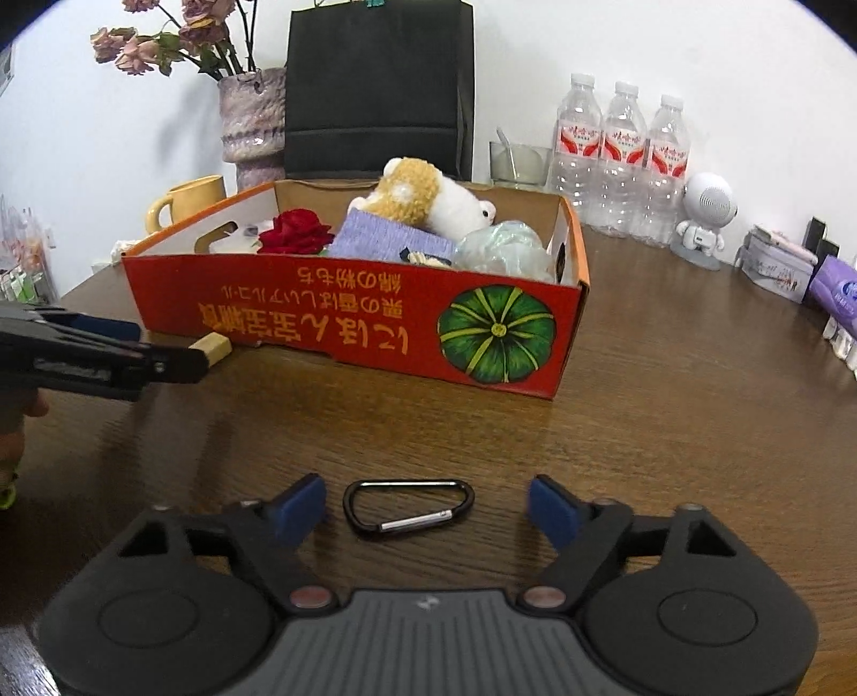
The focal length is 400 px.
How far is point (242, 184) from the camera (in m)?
0.539
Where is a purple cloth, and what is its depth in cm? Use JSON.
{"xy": [370, 237], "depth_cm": 30.5}
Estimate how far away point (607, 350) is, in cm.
26.3
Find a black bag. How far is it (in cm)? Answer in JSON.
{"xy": [379, 83], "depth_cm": 39.7}
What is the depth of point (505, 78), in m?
0.440
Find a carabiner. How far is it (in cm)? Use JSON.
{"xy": [444, 515], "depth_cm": 15.7}
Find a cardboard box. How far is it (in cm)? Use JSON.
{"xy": [394, 317], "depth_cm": 20.8}
